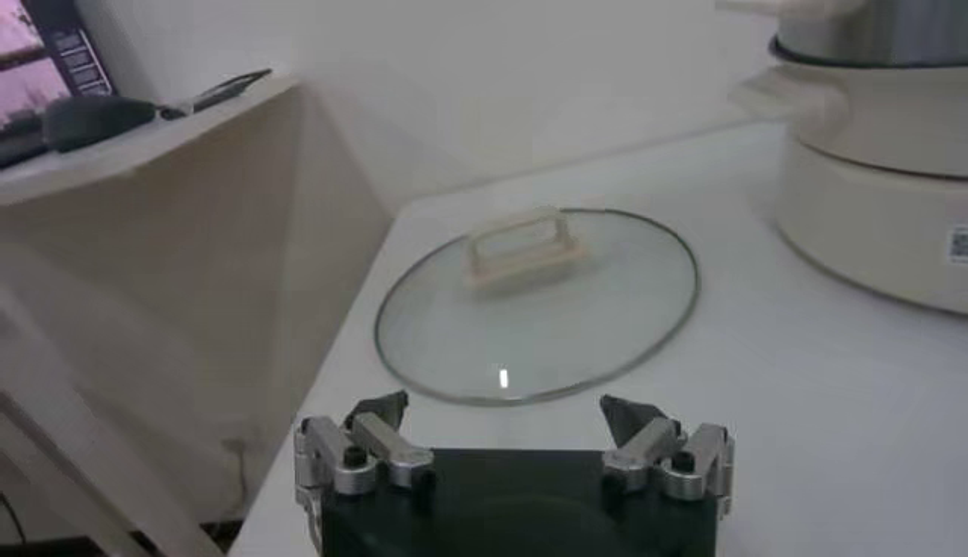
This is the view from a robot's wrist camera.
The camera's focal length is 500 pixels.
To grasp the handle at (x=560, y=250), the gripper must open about 47 millimeters.
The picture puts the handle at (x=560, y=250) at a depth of 419 millimeters.
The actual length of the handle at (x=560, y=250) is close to 88 millimeters.
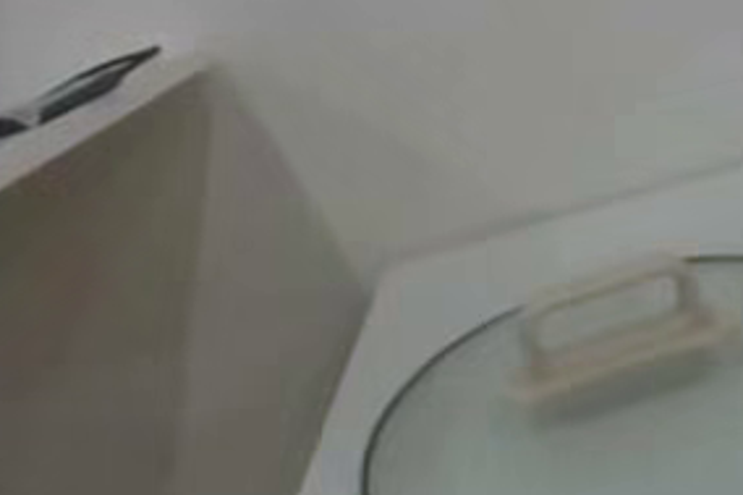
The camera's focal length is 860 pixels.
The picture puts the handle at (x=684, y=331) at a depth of 410 millimeters.
